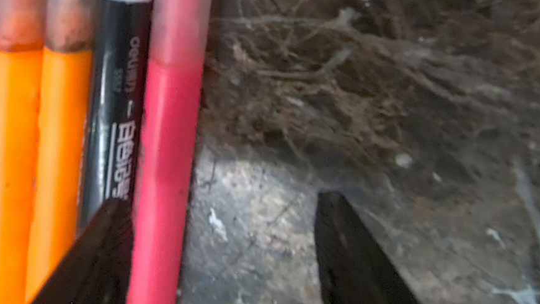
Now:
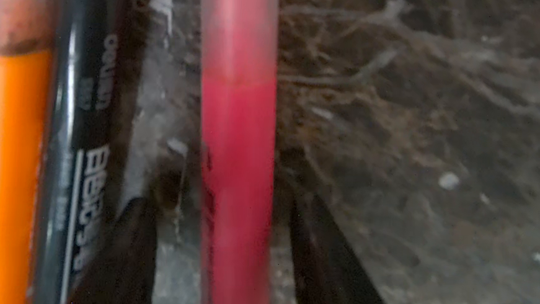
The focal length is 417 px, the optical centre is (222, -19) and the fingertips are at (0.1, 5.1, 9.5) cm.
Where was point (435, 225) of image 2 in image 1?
[396, 200]
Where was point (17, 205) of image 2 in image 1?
[68, 167]
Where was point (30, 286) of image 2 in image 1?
[78, 233]
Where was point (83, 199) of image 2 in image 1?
[117, 162]
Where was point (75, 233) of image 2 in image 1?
[111, 189]
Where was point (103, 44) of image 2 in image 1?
[130, 44]
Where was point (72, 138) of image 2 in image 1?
[108, 114]
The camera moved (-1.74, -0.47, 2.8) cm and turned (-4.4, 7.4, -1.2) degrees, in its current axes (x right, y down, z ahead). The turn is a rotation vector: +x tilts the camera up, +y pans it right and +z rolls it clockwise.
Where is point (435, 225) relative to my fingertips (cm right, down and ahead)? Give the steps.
Same point in image 1: (396, 200)
Lens distortion: small
Corrected for the turn = (396, 200) rotated by (4.4, -7.4, 1.2) degrees = (327, 155)
Shift in x = 327 − 435 = -108 px
Pixels from centre = 327 − 222 = 105 px
Depth = (focal length × move right − pixels from centre × move ahead) ÷ shift = (417 × (-1.74) − 105 × 2.8) ÷ (-108) = (-725.58 − 294) ÷ (-108) = -1019.58 ÷ (-108) = 9.4 cm
Right of the camera ≈ 4.8 cm
Down from the camera ≈ 5.2 cm
Offset = (right, down, depth) − fingertips = (4.8, 5.2, 9.4) − (0.1, 5.1, 9.5) = (4.7, 0.1, -0.1) cm
Between the fingers? maybe
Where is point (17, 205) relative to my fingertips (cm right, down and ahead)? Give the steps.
Same point in image 1: (68, 167)
Lens distortion: small
Corrected for the turn = (68, 167) rotated by (4.4, -7.4, 1.2) degrees = (6, 135)
Shift in y = 135 − 205 = -70 px
Pixels from centre = 135 − (-19) = 154 px
Depth = (focal length × move down − pixels from centre × move ahead) ÷ shift = (417 × (-0.47) − 154 × 2.8) ÷ (-70) = (-195.99 − 431.2) ÷ (-70) = -627.19 ÷ (-70) = 9.0 cm
Right of the camera ≈ -4.4 cm
Down from the camera ≈ 4.5 cm
Offset = (right, down, depth) − fingertips = (-4.4, 4.5, 9.0) − (0.1, 5.1, 9.5) = (-4.5, -0.6, -0.5) cm
Between the fingers? maybe
